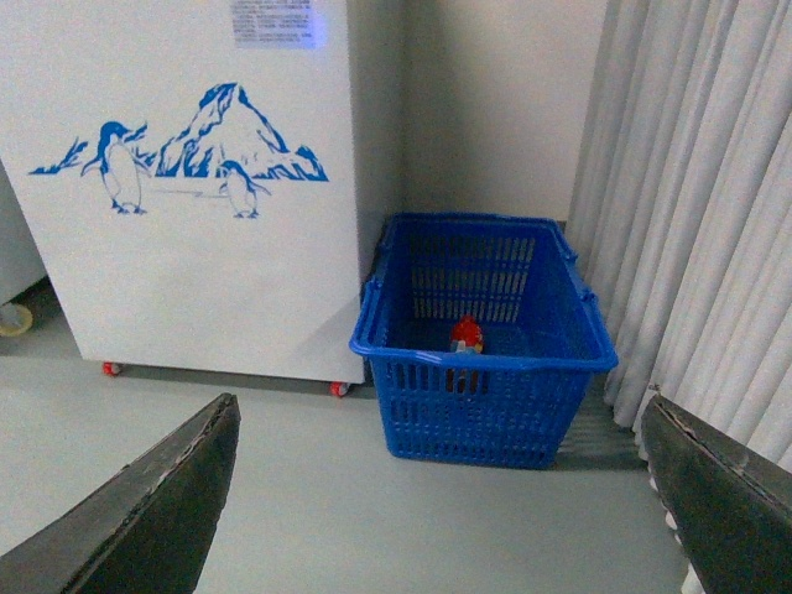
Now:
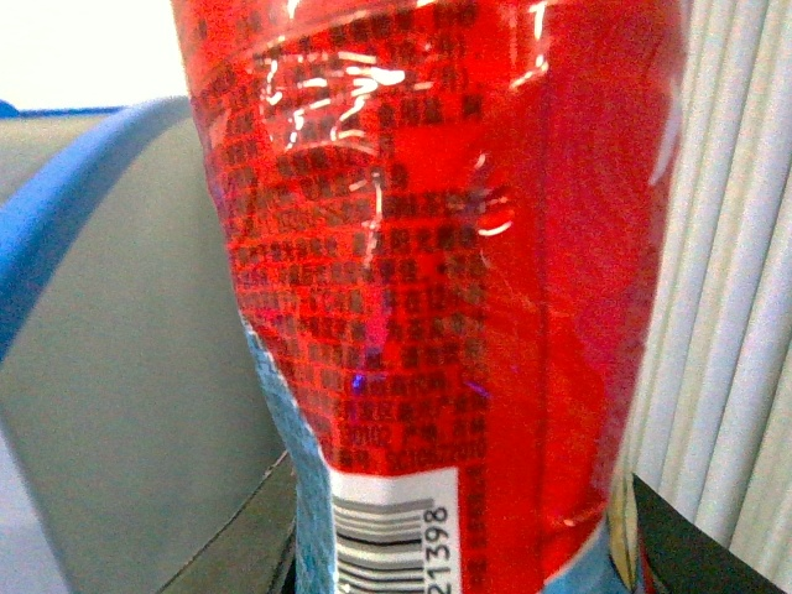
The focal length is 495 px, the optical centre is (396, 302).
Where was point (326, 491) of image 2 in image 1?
moved
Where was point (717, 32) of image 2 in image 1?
out of view
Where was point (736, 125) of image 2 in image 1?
out of view
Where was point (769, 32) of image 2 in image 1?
out of view
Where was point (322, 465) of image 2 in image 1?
moved
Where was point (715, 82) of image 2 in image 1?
out of view
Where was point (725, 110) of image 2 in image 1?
out of view
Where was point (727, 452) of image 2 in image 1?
out of view
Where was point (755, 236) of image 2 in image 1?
out of view
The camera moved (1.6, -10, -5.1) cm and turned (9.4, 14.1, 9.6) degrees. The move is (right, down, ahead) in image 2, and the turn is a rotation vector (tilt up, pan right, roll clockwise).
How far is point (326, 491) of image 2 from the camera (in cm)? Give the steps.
Match in image 1: it moved, so can't triangulate
Depth ~ 6.2 cm
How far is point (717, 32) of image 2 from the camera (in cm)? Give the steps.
Match in image 1: out of view, so can't triangulate
Depth ~ 39.7 cm
